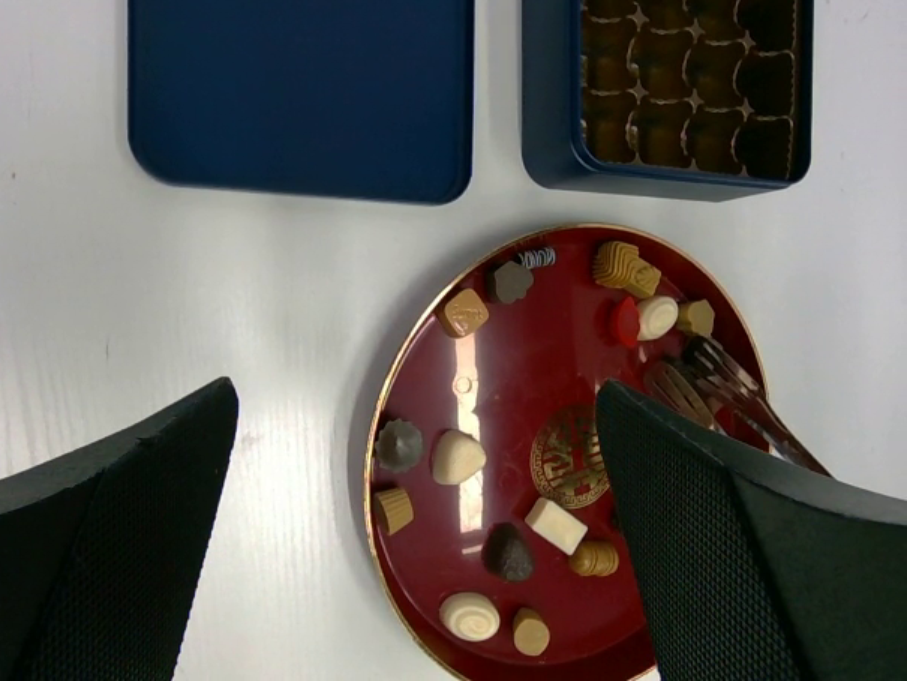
Horizontally, relative to the blue lid, is the square dark-blue tin at (x=664, y=81) left or right in the picture?
=> Right
Is the red plate at (x=519, y=381) within 20 inches of the gripper's fingertips, taking the shortest straight path?
=> Yes
If the red plate at (x=519, y=381) were slid to the blue lid, which way would it move in the image, down or up?
=> Up
As the frame is displayed, does the red plate at (x=519, y=381) sit down or up from the square dark-blue tin at (x=664, y=81)?
=> Down
